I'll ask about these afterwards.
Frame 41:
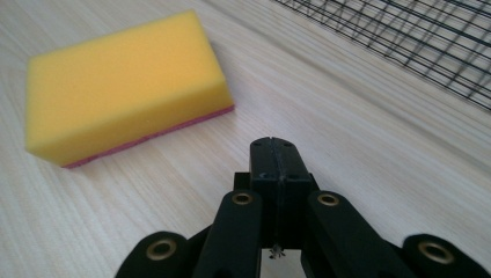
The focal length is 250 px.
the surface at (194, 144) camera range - 6.0 inches
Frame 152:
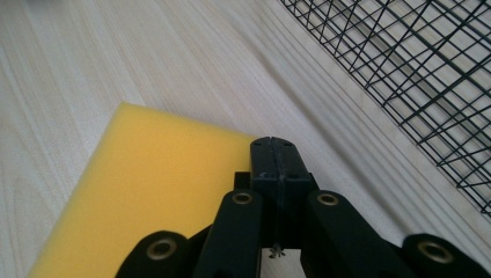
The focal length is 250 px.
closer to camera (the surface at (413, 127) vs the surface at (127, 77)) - the surface at (413, 127)
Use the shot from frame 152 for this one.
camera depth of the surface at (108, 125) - 5.6 inches
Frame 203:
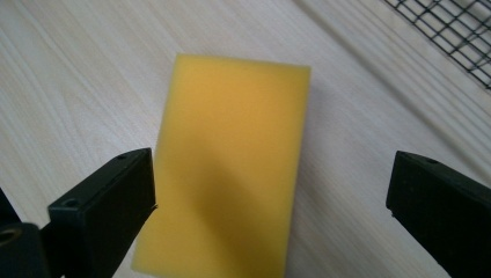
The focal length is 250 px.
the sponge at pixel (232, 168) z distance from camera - 4.7 inches
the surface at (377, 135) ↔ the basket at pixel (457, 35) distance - 2.9 inches
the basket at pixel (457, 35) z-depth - 5.6 inches
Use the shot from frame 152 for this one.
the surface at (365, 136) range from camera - 5.3 inches
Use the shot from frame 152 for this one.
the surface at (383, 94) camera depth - 5.6 inches
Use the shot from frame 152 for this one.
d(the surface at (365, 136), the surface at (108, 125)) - 5.6 inches
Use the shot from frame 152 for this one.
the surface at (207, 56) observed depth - 6.2 inches
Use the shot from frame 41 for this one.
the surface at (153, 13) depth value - 8.4 inches
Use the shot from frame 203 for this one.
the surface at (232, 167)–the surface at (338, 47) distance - 3.8 inches
